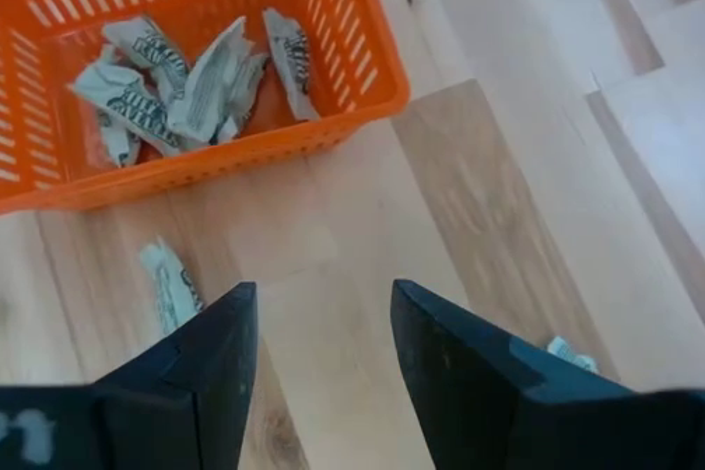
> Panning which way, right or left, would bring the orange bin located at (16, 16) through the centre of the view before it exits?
left
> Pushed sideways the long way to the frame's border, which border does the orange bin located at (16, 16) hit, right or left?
right
